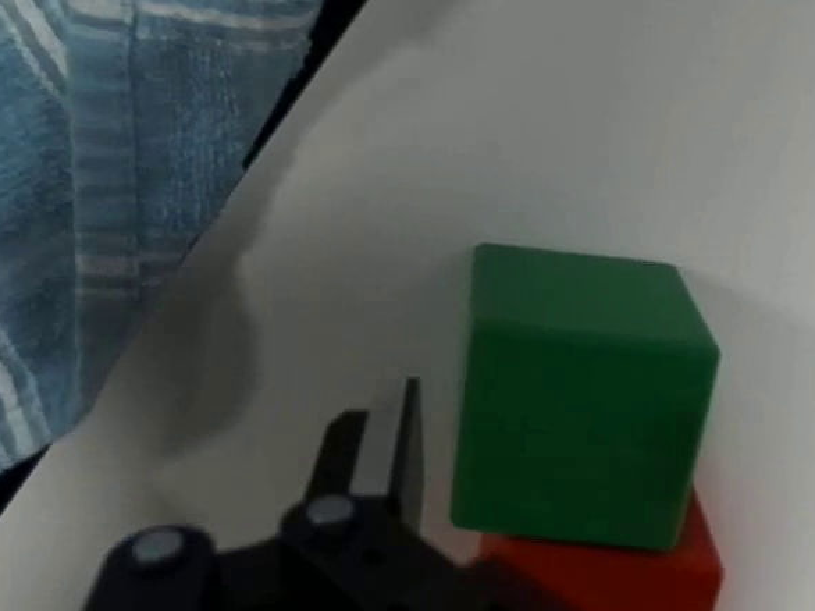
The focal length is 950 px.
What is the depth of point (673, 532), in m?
0.20
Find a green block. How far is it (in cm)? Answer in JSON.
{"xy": [593, 354], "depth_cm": 18.6}
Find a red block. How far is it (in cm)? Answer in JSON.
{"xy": [618, 583], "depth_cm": 20.6}
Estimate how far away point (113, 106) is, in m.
0.21
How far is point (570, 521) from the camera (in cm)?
20.2
